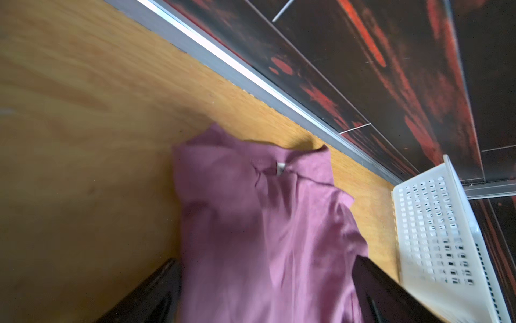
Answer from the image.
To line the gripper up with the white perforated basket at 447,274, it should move 273 millimeters to the right and 170 millimeters down.
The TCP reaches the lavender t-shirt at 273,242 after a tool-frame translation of 9 millimeters to the right, 27 millimeters down and 36 millimeters forward.
